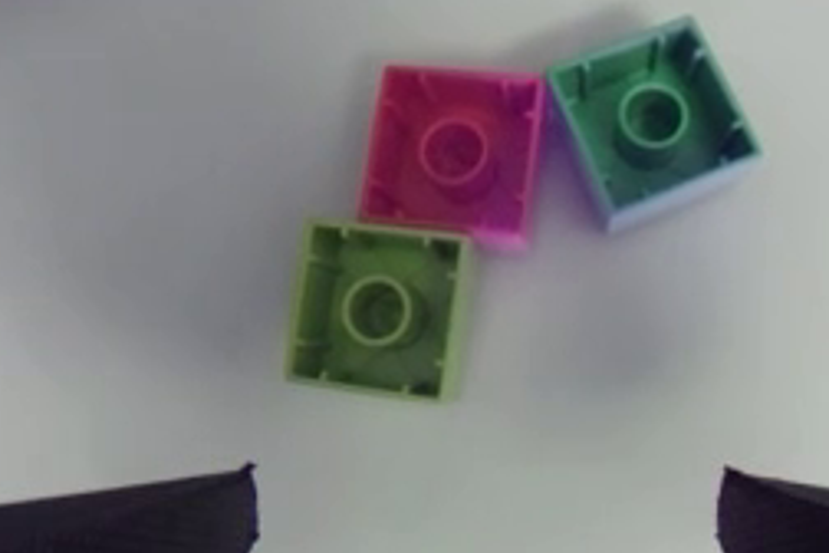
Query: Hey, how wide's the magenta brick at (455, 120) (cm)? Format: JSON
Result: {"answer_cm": 3.3}
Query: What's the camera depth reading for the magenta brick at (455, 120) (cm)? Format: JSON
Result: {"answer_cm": 14.0}
